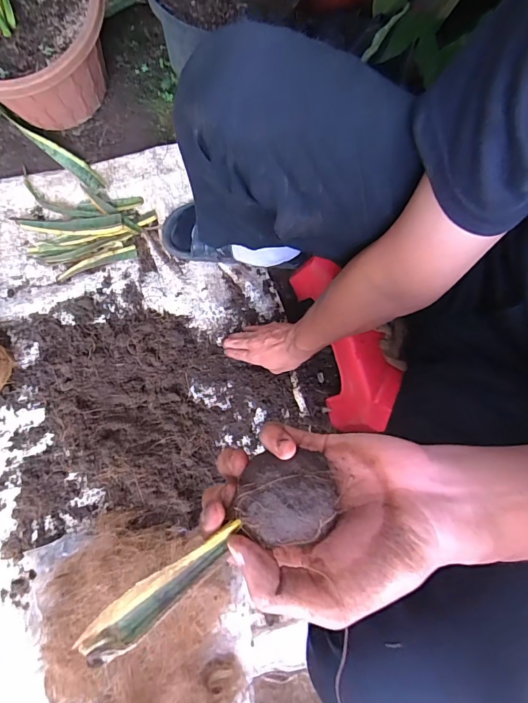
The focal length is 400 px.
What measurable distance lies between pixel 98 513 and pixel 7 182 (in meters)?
0.640

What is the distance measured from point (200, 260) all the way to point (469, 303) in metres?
0.449

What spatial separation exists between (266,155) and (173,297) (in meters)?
0.465

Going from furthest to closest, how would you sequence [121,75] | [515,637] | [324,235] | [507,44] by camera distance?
[121,75]
[324,235]
[515,637]
[507,44]

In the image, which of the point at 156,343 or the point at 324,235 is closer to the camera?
the point at 324,235

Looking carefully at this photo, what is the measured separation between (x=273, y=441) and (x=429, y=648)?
148 millimetres

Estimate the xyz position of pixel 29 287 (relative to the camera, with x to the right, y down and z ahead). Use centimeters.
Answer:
(-43.9, -12.1, 68.3)

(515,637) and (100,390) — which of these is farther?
(100,390)

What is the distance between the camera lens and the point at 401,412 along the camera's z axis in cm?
43.6

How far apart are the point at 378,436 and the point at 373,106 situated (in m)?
0.242

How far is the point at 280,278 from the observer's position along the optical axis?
2.470 ft

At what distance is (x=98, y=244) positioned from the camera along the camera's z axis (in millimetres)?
698

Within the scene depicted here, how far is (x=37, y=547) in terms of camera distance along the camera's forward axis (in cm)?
66.1

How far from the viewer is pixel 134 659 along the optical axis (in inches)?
23.58

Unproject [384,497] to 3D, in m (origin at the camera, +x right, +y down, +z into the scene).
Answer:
(0.057, 0.071, 0.224)

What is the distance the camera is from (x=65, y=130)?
2.354 feet

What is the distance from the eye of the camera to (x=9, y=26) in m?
0.520

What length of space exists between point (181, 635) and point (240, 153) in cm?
67.6

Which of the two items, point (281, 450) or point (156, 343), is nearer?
point (281, 450)

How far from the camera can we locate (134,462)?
665 millimetres

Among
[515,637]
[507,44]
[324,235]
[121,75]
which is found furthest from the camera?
[121,75]

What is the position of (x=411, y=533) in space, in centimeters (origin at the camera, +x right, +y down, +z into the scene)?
(6.5, 8.1, 20.9)

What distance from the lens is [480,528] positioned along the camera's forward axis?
0.744ft
